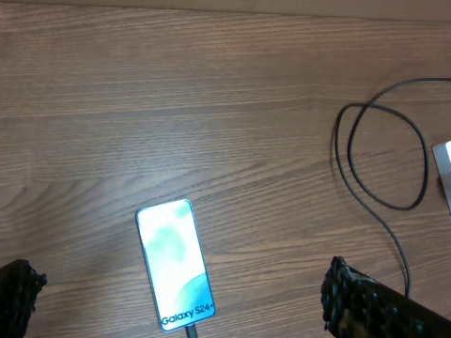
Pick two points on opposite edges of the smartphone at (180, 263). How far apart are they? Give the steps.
Actual span ≈ 7.6 cm
Endpoints: (147, 271), (203, 259)
Apparent span = sqrt((203 - 147)^2 + (271 - 259)^2) = 57 px
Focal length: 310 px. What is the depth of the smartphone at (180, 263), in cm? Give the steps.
Distance = focal length * actual span / apparent span = 310 * 7.6 / 57 = 41.3 cm
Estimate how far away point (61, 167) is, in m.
0.39
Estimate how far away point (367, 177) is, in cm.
51.3
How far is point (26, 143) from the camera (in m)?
0.39
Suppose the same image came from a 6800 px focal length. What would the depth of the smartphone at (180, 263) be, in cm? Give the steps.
Distance = focal length * actual span / apparent span = 6800 * 7.6 / 57 = 906.7 cm
